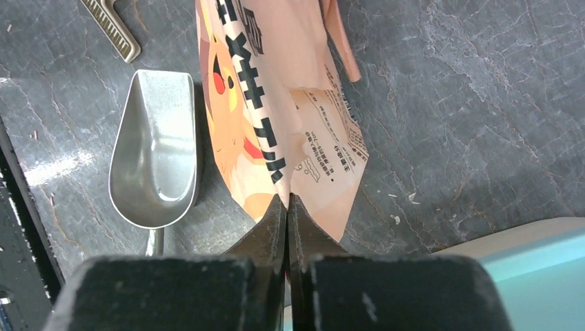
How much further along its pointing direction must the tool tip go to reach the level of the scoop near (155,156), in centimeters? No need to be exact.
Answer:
11
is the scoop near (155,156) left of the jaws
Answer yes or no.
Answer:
yes
